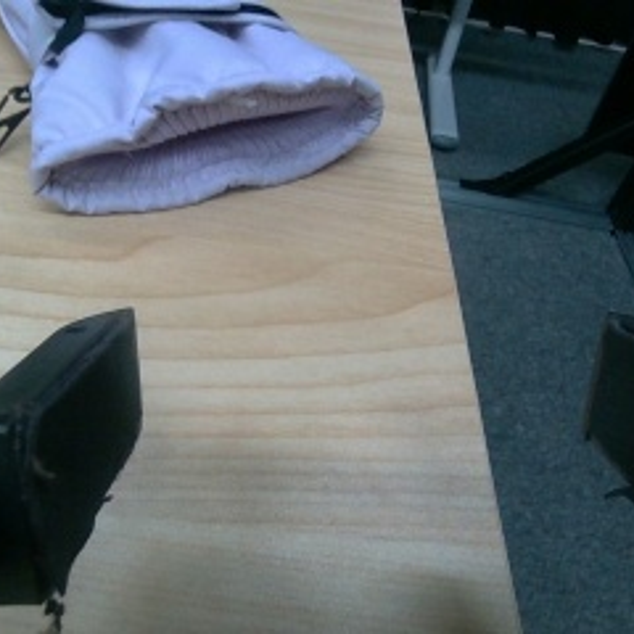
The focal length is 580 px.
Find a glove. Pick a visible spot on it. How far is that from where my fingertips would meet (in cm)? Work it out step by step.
Where the fingertips would meet: pixel (350, 360), depth: about 11.2 cm
Glove: pixel (191, 104), depth: about 16.2 cm
Ahead = object depth - fingertip depth = 16.2 - 11.2 = 5.0 cm
Right of the fingertips: about -4.1 cm
Down from the fingertips: about -6.9 cm
Distance = sqrt(ahead^2 + right^2 + down^2) = sqrt(5.0^2 + (-4.1)^2 + (-6.9)^2) = 9.5 cm
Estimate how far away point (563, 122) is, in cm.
159.7
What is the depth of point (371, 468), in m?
0.129
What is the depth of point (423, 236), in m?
0.190
